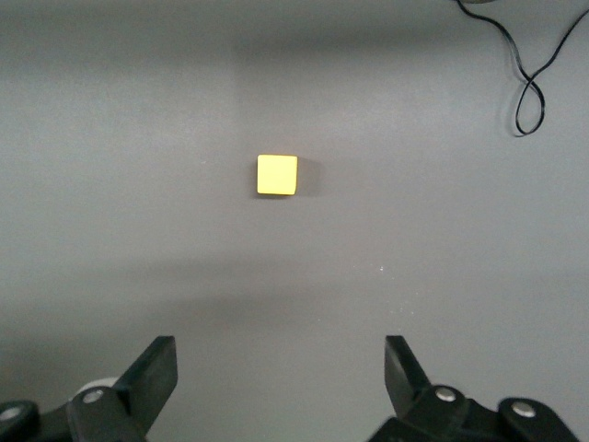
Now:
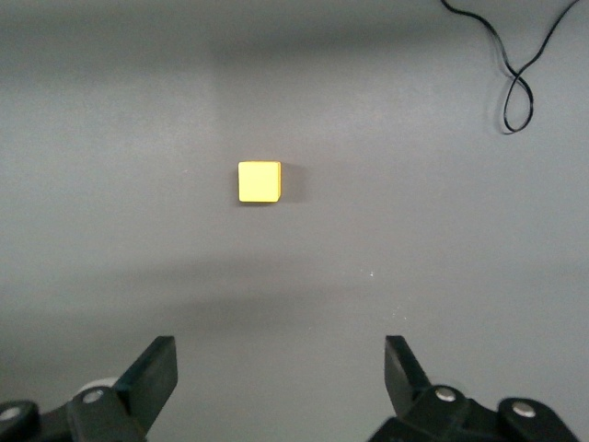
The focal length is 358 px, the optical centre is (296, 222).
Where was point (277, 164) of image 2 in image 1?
[294, 158]
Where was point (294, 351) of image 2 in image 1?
[303, 342]
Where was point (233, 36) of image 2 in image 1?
[256, 32]
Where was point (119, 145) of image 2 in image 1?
[140, 135]
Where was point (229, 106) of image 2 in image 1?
[249, 100]
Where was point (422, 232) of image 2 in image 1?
[433, 229]
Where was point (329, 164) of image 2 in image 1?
[345, 160]
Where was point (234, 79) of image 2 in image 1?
[255, 74]
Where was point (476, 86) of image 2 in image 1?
[489, 88]
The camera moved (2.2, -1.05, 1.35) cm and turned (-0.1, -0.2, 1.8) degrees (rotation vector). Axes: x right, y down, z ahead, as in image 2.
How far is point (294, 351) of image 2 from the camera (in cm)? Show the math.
Same point in image 1: (303, 342)
Lens distortion: small
With the camera's turn undone = (303, 342) rotated by (0.1, 0.2, -1.8) degrees = (308, 341)
Parallax in x = 308 − 294 = 14 px
Pixels from centre = 308 − 296 = 12 px
Depth = (focal length × move right − pixels from centre × move ahead) / parallax = (358 × 2.2 − 12 × 1.35) / 14 = (787.6 − 16.2) / 14 = 771.4 / 14 = 55.1 cm
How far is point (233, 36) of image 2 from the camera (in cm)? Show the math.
Same point in image 1: (256, 32)
Lens distortion: small
With the camera's turn undone = (256, 32) rotated by (0.1, 0.2, -1.8) degrees = (251, 33)
Parallax in x = 251 − 233 = 18 px
Pixels from centre = 251 − 296 = -45 px
Depth = (focal length × move right − pixels from centre × move ahead) / parallax = (358 × 2.2 − (-45) × 1.35) / 18 = (787.6 − (-60.75)) / 18 = 848.35 / 18 = 47.1 cm
